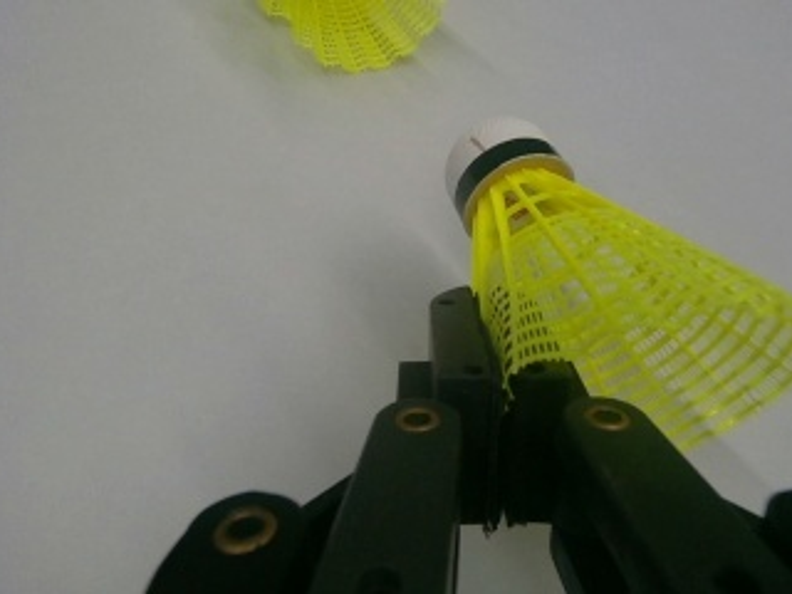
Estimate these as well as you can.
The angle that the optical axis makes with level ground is 57°.
